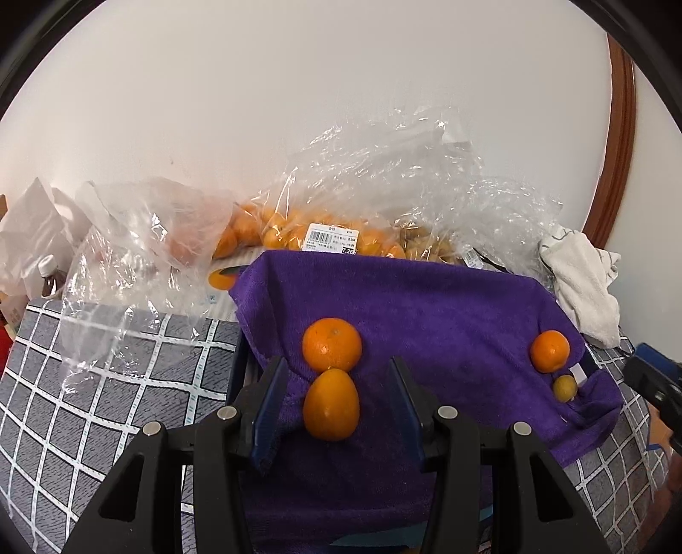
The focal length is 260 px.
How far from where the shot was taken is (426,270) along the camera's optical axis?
246mm

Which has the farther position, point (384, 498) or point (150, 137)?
point (150, 137)

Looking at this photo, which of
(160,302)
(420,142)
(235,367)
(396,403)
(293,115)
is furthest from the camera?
(420,142)

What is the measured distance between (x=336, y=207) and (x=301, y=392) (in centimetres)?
22.9

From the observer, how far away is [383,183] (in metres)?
0.31

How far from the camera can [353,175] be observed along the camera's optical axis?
30.3 centimetres

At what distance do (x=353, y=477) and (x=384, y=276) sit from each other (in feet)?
0.57

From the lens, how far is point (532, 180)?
352mm

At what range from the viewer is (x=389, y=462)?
0.421 ft

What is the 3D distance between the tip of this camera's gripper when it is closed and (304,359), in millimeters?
54

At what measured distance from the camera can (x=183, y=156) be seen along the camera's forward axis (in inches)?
11.34

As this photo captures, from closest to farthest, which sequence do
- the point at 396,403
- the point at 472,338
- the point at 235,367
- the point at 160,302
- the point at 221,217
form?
the point at 396,403
the point at 235,367
the point at 160,302
the point at 472,338
the point at 221,217

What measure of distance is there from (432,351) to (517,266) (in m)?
0.26

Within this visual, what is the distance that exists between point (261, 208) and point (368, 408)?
24.9cm

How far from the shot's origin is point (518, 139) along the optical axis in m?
0.30

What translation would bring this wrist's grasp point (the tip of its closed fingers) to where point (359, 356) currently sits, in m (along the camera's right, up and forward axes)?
(0.016, -0.005, 0.040)

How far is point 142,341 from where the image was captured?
0.532 feet

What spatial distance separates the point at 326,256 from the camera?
231 mm

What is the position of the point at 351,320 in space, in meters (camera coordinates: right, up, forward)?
(0.012, -0.020, 0.216)

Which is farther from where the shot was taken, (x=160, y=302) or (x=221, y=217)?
(x=221, y=217)

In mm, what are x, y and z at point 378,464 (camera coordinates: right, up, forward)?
(24, -97, 127)

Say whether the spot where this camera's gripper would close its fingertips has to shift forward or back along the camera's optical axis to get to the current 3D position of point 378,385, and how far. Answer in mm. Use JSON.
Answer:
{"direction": "forward", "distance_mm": 40}

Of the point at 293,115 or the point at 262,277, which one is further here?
the point at 293,115

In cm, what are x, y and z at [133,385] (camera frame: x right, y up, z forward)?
(-14.3, -6.2, 13.5)

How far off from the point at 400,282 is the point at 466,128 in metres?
0.28

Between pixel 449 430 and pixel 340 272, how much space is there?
0.591ft

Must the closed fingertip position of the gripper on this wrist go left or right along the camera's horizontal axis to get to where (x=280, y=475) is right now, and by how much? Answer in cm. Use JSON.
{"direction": "left", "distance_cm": 3.0}
